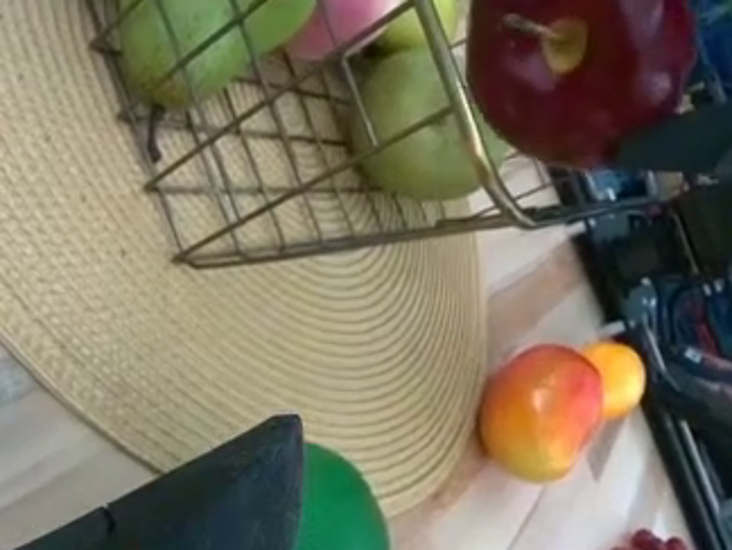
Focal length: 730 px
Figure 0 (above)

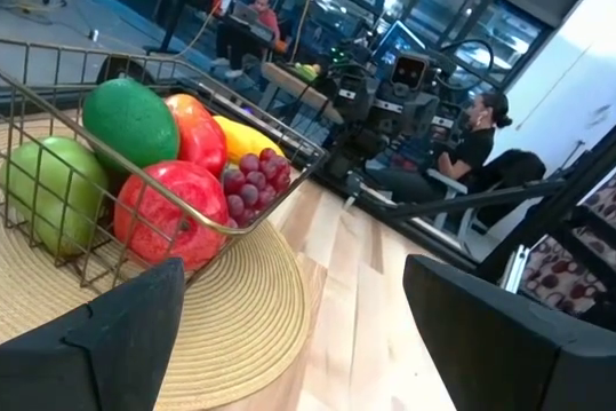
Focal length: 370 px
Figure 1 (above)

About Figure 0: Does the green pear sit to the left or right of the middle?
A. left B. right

A

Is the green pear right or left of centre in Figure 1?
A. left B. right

A

